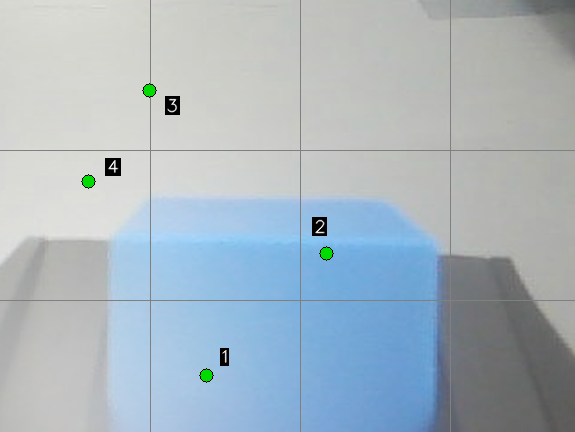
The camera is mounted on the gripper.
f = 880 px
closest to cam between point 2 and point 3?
Point 2 is the nearer one.
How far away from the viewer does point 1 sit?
Estimated at 10.3 centimetres.
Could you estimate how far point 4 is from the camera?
Point 4 sits about 137.5 centimetres away.
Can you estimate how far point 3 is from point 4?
Approximately 23.8 centimetres.
